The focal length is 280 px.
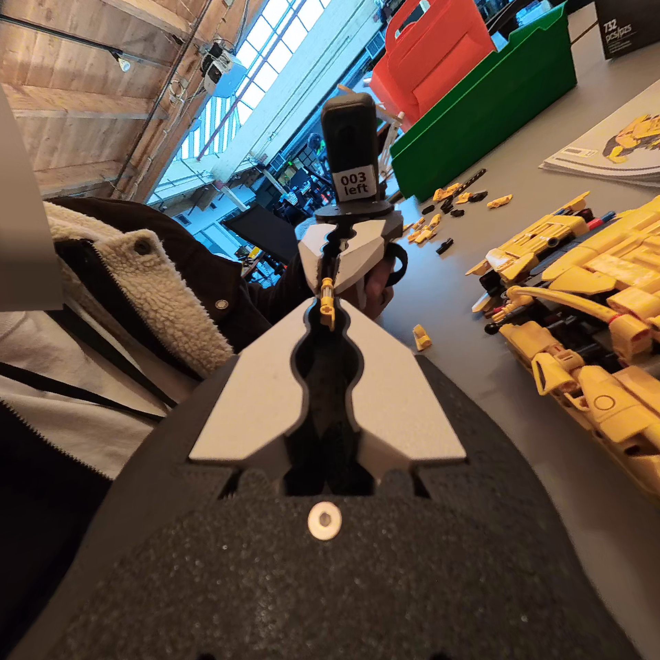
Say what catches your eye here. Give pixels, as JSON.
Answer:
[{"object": "grey pin", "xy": [327, 293]}]

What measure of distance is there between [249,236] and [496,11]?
4.258 m

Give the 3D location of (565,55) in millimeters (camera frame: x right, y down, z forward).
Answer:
(339, -394, 398)

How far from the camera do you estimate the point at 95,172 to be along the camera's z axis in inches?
158.81

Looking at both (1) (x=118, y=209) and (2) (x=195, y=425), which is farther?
(1) (x=118, y=209)

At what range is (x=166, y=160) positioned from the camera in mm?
4562

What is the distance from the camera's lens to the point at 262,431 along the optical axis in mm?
70

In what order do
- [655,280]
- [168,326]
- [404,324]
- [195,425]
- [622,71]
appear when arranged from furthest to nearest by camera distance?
[622,71]
[404,324]
[168,326]
[655,280]
[195,425]

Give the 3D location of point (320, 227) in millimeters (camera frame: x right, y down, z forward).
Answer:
(-8, -85, 231)

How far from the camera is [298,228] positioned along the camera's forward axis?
0.241 meters

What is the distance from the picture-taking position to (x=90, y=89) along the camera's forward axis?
129.54 inches

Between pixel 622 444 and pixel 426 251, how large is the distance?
0.342m

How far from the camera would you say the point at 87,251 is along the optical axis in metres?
0.243

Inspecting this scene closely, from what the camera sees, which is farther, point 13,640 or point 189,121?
point 189,121

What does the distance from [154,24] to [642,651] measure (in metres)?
5.046

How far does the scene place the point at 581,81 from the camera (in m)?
0.415

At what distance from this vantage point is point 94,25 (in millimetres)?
2815

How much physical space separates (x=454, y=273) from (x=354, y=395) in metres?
0.283
